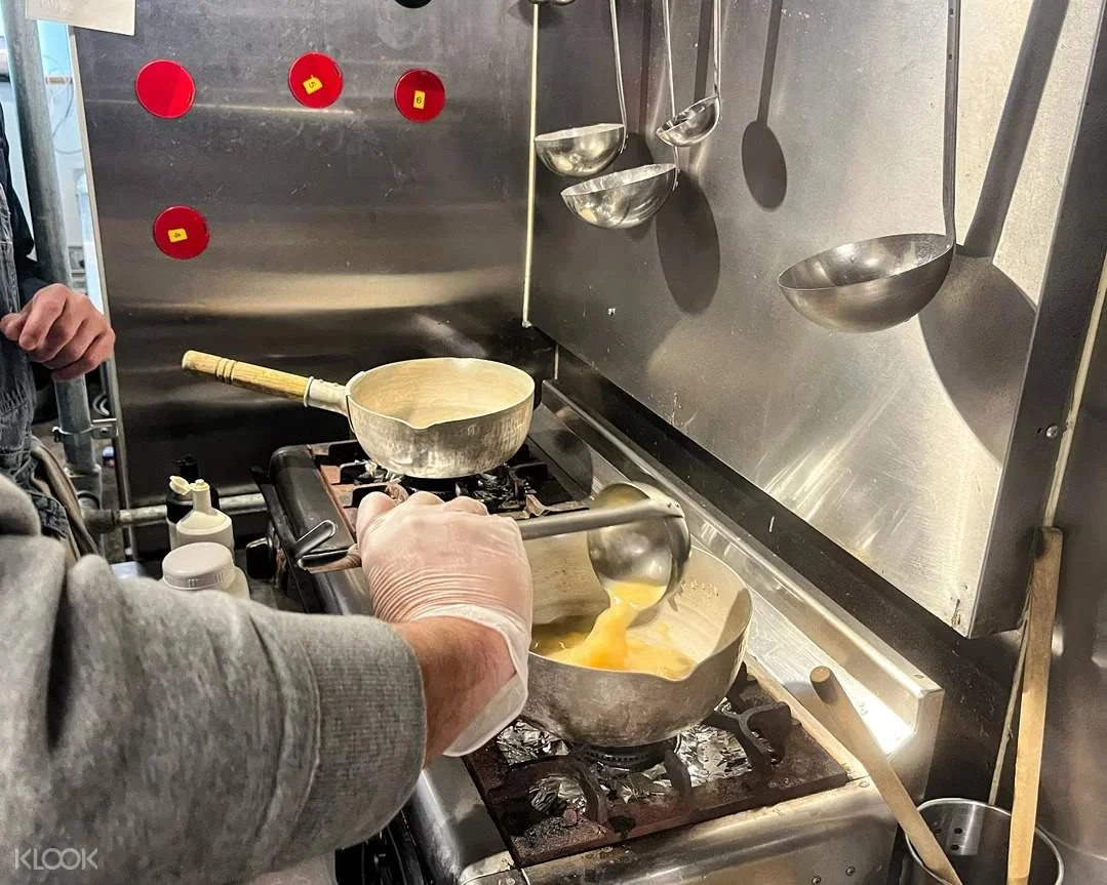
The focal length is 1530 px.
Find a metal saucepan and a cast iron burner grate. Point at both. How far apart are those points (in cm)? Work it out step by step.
Metal saucepan: at (409, 407), depth ≈ 176.1 cm
Cast iron burner grate: at (647, 775), depth ≈ 122.6 cm
Difference in the image plane ≈ 39.1 cm
Depth difference = 176.1 - 122.6 = 53.5 cm
Distance = sqrt(difference in the image plane^2 + depth difference^2) = sqrt(39.1^2 + 53.5^2) = 66.3 cm
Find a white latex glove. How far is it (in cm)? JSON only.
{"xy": [452, 584], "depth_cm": 111.7}
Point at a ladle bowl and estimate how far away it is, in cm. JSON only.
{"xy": [870, 282], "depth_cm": 115.4}
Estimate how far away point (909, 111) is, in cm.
120.9
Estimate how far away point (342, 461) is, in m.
1.744
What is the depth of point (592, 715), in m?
1.172
